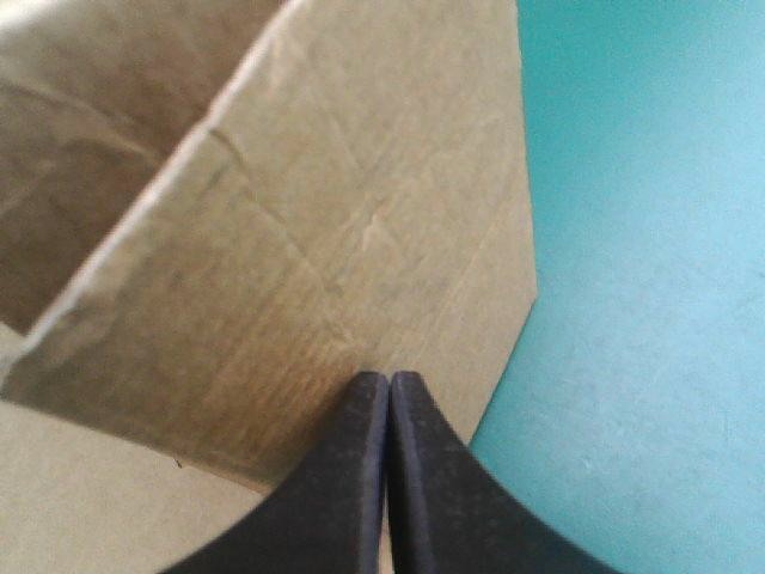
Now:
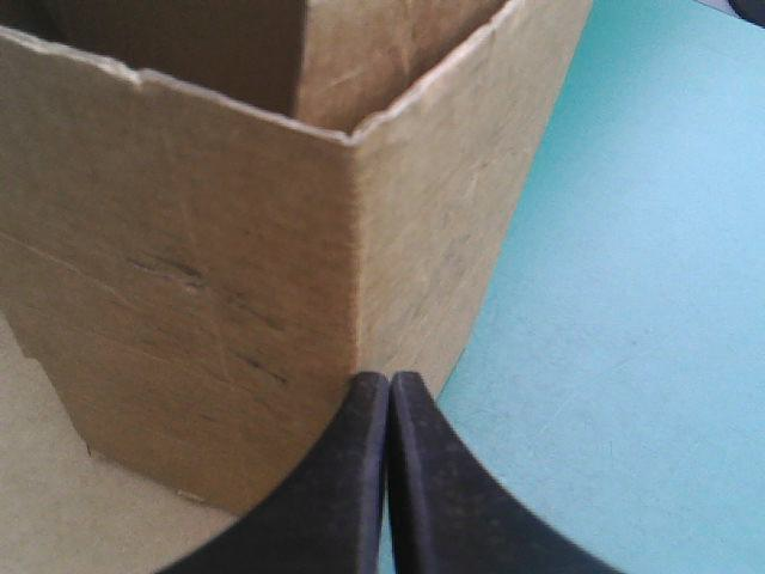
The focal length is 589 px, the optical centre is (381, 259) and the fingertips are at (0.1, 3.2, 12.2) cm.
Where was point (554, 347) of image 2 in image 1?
[652, 294]
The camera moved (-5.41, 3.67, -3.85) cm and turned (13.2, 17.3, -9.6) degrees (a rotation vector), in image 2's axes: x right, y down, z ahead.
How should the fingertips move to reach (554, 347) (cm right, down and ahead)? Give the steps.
Match in image 1: (652, 294)
Lens distortion: small
Corrected for the turn = (652, 294) rotated by (-13.2, -17.3, 9.6) degrees = (445, 455)
Parallax in x = 445 − 554 = -109 px
Pixels from centre = 445 − 381 = 64 px
Depth = (focal length × move right − pixels from centre × move ahead) ÷ parallax = (589 × (-5.41) − 64 × (-3.85)) ÷ (-109) = (-3186.49 − (-246.4)) ÷ (-109) = -2940.09 ÷ (-109) = 27.0 cm
Right of the camera = (x − centre x) × depth ÷ focal length = (554 − 381) × 27.0 ÷ 589 = 7.9 cm
Down from the camera = (y − centre y) × depth ÷ focal length = (347 − 259) × 27.0 ÷ 589 = 4.0 cm
Offset = (right, down, depth) − fingertips = (7.9, 4.0, 27.0) − (0.1, 3.2, 12.2) = (7.8, 0.8, 14.8) cm
If I closed now, would that point be between the fingertips? no
